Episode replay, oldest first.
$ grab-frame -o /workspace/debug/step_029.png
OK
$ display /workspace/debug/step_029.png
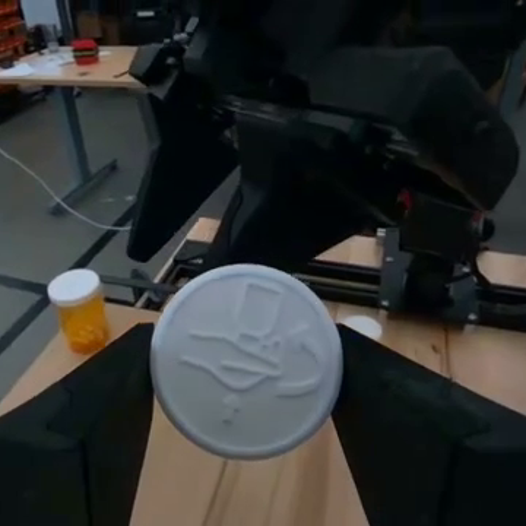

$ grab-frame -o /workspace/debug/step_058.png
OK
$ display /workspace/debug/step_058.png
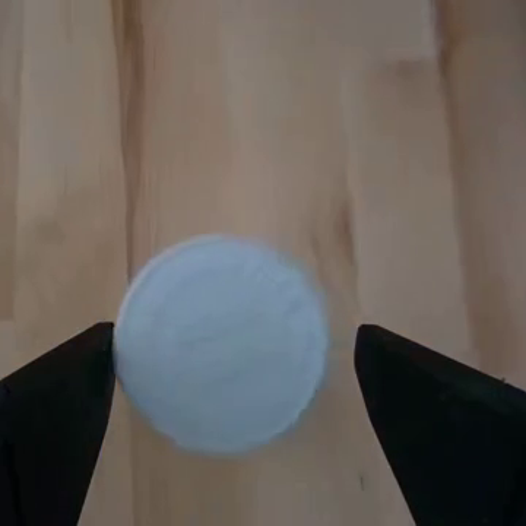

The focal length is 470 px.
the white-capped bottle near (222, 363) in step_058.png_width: 4.5cm.
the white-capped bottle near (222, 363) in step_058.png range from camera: 9.9cm.
